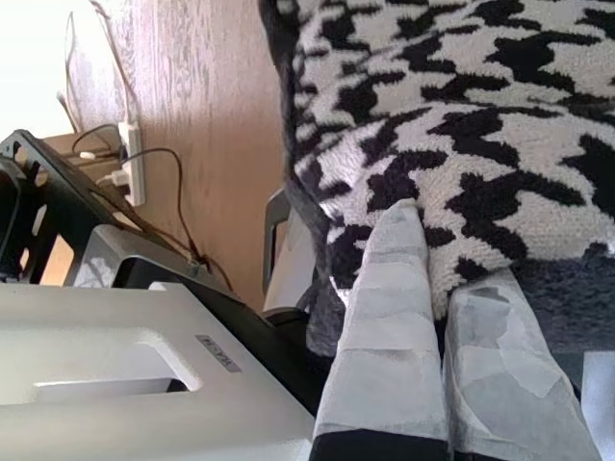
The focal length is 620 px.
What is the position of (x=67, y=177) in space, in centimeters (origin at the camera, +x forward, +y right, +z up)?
(58.4, -21.4, 4.7)

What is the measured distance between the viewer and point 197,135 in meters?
1.350

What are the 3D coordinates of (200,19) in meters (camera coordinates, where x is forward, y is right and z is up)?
(1.220, -0.200, 0.399)

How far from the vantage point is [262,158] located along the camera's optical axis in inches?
46.47

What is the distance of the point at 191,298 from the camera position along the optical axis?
17.73 inches

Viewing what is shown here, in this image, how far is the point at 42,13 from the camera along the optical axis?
1.884 meters

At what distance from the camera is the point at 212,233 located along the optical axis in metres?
1.417

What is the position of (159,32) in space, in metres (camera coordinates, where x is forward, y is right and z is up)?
(1.363, -0.309, 0.417)

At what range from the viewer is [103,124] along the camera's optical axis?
1655mm

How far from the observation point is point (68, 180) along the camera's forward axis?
57.7 cm

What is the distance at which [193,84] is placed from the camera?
1.303 metres

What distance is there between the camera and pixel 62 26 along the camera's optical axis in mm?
1784
